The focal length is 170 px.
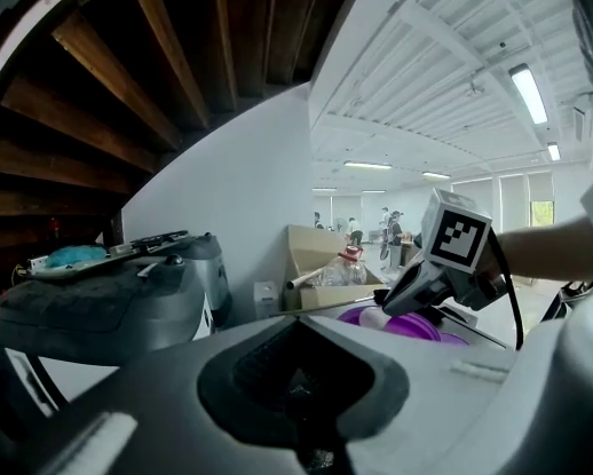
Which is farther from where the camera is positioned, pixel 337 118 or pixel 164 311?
pixel 337 118

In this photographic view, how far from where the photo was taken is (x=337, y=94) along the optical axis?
1.34 m

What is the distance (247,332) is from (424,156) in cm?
456.6

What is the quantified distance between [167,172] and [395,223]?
15.869 ft

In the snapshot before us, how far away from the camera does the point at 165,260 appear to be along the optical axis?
1.203 feet

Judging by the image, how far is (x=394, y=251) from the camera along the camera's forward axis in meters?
4.08

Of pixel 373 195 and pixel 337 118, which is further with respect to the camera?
pixel 373 195

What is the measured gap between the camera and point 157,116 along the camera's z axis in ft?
2.38

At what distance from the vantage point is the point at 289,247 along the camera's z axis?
4.450 ft

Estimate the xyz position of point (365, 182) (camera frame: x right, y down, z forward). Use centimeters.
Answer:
(180.8, -142.4, 421.3)

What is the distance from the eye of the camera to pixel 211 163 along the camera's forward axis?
1.23m

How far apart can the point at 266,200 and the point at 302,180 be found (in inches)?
14.85

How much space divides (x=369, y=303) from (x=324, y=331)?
631 millimetres

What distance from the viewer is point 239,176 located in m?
1.31

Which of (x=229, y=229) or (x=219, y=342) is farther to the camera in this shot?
(x=229, y=229)

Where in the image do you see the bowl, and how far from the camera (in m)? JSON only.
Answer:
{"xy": [417, 327], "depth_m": 0.240}

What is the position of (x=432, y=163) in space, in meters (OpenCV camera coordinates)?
(3.384, -1.822, 3.458)

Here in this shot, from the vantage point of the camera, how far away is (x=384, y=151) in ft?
10.27
